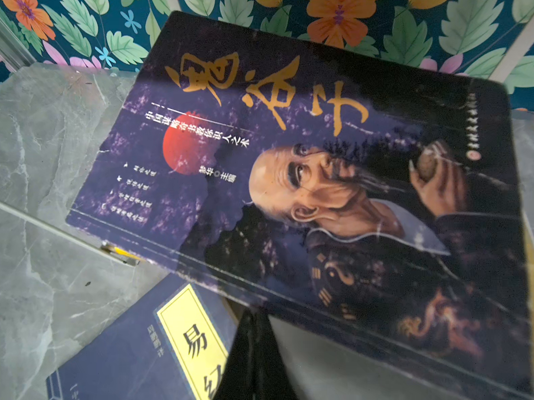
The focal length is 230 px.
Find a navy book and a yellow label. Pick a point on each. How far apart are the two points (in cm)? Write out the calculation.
Navy book: pixel (306, 173), depth ~ 11.8 cm
Yellow label: pixel (200, 351), depth ~ 15.4 cm
Gap across the image ~ 12.8 cm
Depth gap = 15.4 - 11.8 = 3.6 cm
Straight-line distance = sqrt(gap across the image**2 + depth gap**2) = sqrt(12.8**2 + 3.6**2) = 13.3 cm
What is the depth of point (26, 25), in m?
0.403
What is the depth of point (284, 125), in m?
0.130
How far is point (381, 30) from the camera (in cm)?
25.1
